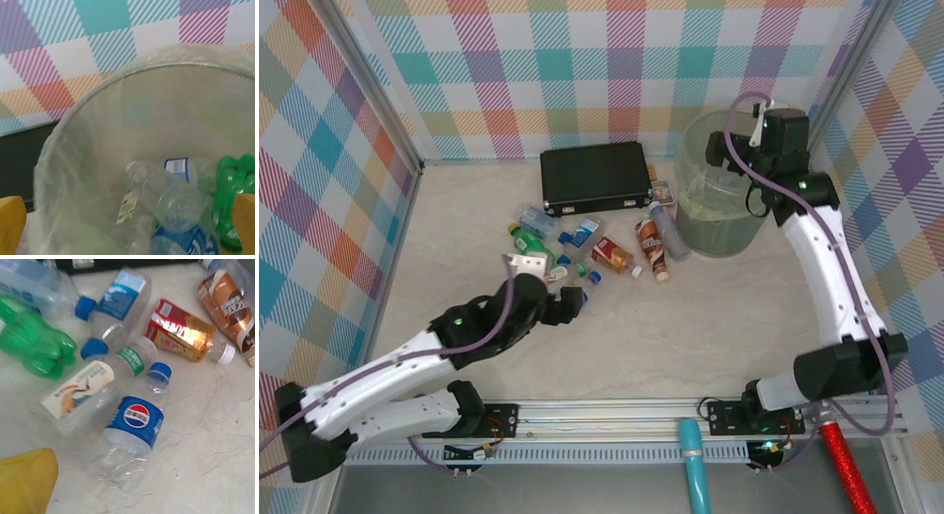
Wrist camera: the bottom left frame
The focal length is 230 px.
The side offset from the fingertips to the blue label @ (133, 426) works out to 2.9 centimetres left.
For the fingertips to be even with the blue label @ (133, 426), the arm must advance 11.9 centimetres.
